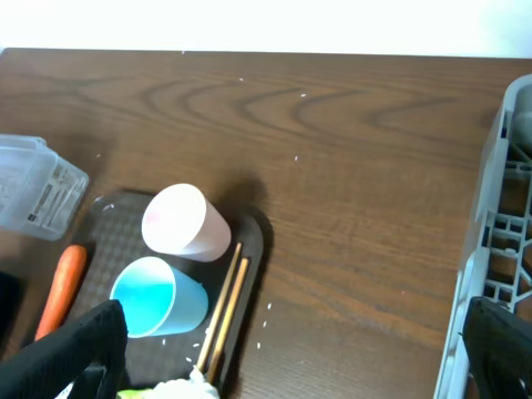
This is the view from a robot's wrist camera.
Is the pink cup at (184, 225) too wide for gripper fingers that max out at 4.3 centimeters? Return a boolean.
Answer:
true
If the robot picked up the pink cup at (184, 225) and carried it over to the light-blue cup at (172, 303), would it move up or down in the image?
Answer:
down
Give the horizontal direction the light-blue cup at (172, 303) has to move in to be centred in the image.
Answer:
right
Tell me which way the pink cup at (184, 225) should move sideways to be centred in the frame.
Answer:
right
